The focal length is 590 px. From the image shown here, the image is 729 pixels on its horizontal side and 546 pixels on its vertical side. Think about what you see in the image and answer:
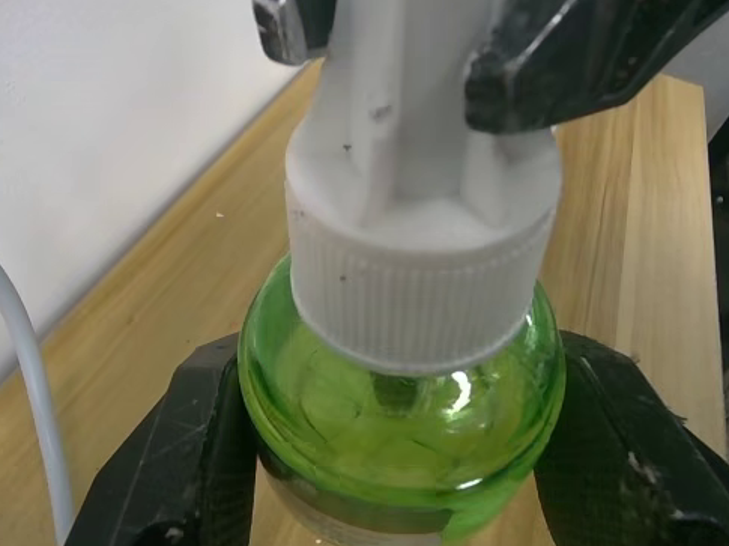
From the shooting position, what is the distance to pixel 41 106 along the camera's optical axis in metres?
0.221

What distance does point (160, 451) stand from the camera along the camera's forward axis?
0.061 metres

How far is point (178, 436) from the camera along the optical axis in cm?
6.2

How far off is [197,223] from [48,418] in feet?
0.437

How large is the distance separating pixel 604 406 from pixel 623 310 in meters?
0.267

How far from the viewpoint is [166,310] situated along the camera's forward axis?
0.891ft

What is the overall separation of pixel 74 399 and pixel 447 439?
0.212 meters

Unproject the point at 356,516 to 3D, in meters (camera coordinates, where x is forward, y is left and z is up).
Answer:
(0.067, 0.001, -0.028)

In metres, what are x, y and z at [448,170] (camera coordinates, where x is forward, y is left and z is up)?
(0.054, -0.007, 0.009)

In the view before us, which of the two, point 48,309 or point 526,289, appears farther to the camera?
point 48,309

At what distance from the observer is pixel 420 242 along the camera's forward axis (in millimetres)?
53

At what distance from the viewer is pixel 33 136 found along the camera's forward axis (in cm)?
22.2

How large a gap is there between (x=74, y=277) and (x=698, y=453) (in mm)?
269

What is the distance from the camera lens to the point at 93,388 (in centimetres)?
23.7

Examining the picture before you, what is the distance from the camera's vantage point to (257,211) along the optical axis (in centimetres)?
33.0

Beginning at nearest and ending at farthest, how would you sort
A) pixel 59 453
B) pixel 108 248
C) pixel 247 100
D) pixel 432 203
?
pixel 432 203 < pixel 59 453 < pixel 108 248 < pixel 247 100

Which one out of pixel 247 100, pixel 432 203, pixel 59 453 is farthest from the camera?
pixel 247 100

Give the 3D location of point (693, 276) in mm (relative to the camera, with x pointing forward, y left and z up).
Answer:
(342, -185, -2)

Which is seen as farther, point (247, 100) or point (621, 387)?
point (247, 100)

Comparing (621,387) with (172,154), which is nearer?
(621,387)

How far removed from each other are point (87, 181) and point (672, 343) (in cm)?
28.9

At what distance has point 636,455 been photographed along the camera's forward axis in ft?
0.203

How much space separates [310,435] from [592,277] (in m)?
0.293
